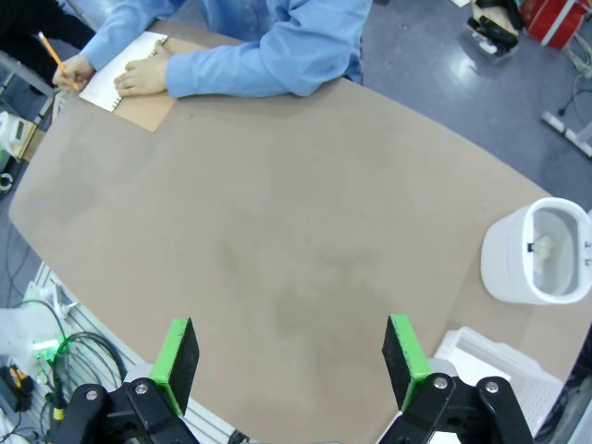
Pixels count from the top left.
the point at [466, 19] z-depth = 154.1 centimeters
estimated depth of the point at [378, 290] = 48.2 centimeters
estimated depth of the point at [449, 248] = 47.9 centimeters
